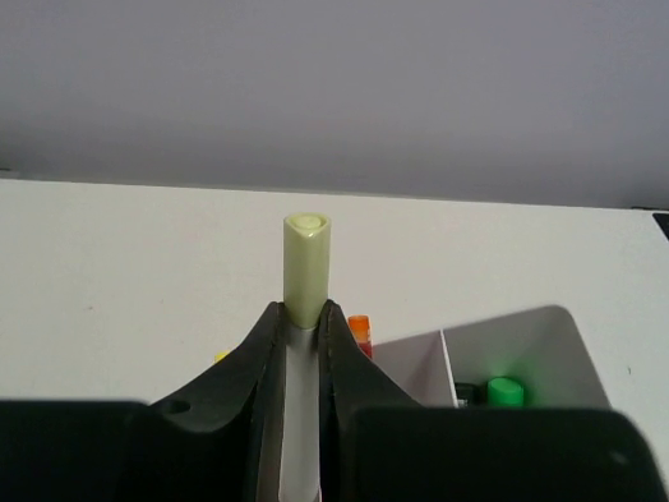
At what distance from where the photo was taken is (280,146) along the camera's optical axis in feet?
1.565

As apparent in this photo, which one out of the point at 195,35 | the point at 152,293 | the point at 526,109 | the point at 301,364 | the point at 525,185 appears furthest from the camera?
the point at 525,185

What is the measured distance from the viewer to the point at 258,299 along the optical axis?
1.187 ft

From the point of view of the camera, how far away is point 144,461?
4.3 cm

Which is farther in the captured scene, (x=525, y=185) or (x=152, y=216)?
(x=525, y=185)

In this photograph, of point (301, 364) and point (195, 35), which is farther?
point (195, 35)

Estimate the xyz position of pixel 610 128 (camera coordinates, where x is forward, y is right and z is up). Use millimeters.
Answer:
(465, 256, 113)

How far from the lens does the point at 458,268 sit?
0.398 meters

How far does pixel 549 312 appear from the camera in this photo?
205 mm

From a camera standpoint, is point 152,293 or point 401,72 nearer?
point 152,293

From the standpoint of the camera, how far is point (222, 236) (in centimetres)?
40.5

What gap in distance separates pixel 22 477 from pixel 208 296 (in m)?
0.339

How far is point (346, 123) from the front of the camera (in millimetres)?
461

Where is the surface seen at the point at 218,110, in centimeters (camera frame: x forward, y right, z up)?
(45.2, -10.4, 12.7)

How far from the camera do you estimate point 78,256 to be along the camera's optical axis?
37.9 centimetres

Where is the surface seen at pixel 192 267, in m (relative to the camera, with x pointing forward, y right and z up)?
(0.379, -0.108, -0.013)

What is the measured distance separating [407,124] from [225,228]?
191mm

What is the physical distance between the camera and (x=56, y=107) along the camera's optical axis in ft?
1.470

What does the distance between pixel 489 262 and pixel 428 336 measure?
0.208 metres

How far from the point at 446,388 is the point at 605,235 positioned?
1.032 feet

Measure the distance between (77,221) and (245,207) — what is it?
137mm

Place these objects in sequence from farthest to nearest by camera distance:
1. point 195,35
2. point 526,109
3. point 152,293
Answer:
1. point 526,109
2. point 195,35
3. point 152,293

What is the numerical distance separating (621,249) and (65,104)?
19.86 inches
